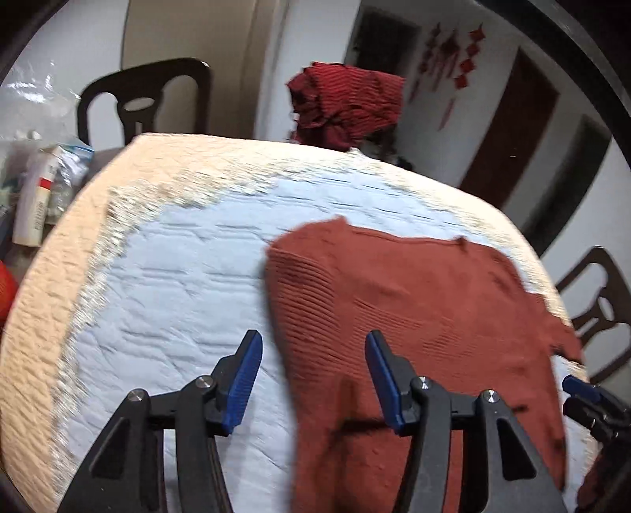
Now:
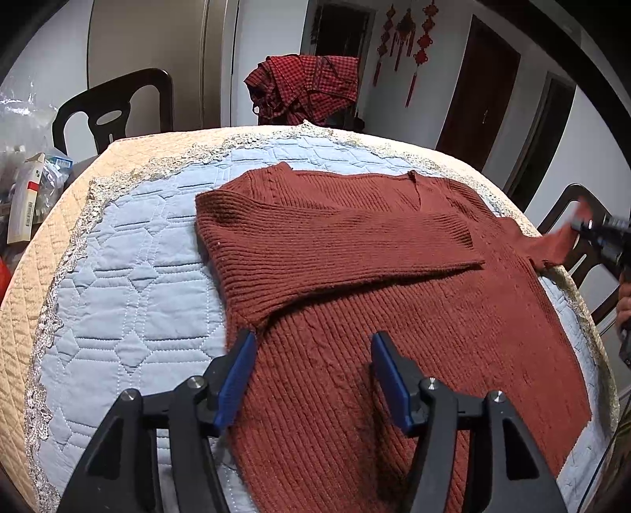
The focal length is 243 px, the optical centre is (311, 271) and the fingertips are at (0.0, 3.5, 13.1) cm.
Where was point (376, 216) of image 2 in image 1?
[426, 293]
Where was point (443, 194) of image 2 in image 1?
[487, 267]
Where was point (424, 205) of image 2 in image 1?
[468, 280]
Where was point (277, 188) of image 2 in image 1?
[335, 255]
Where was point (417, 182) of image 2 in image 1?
[465, 250]
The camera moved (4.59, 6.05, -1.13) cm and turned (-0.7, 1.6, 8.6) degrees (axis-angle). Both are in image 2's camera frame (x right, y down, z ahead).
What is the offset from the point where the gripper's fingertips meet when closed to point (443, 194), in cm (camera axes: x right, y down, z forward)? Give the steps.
In image 1: (487, 267)
Lens distortion: too large to triangulate
Depth ~ 28.0 cm
Right of the camera ~ 17.7 cm
Down from the camera ~ -10.3 cm
Offset = (right, down, depth) - fingertips = (17.7, -10.3, 28.0) - (0.0, 3.5, 13.1) = (17.7, -13.8, 14.9) cm
Is that point where the fingertips would close? no
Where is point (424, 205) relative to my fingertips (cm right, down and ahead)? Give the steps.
In image 1: (468, 280)
Lens distortion: too large to triangulate
Depth ~ 25.3 cm
Right of the camera ~ 13.0 cm
Down from the camera ~ -7.7 cm
Offset = (right, down, depth) - fingertips = (13.0, -7.7, 25.3) - (0.0, 3.5, 13.1) = (13.0, -11.2, 12.2) cm
Is that point where the fingertips would close? no
